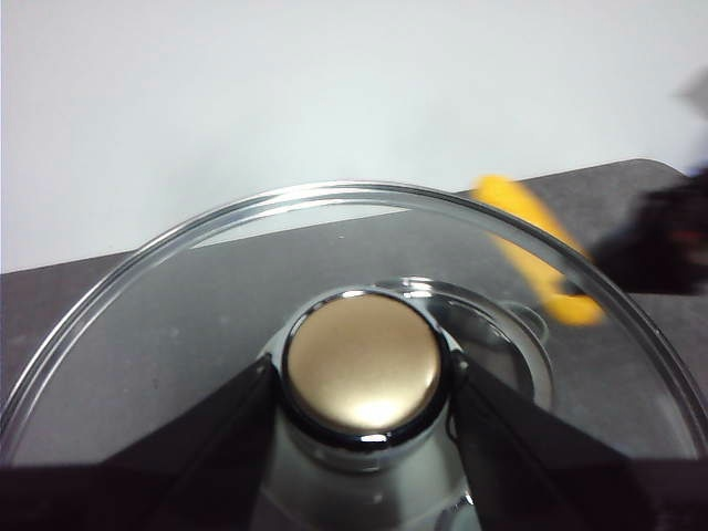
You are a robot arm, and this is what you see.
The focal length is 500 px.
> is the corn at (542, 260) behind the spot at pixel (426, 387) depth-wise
yes
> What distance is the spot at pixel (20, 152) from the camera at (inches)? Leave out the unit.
24.8
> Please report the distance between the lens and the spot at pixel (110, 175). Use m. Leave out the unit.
0.693
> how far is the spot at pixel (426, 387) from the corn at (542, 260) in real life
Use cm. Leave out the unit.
12.8
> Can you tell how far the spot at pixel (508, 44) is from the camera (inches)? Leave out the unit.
30.6
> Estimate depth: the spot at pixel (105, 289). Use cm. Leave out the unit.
19.5
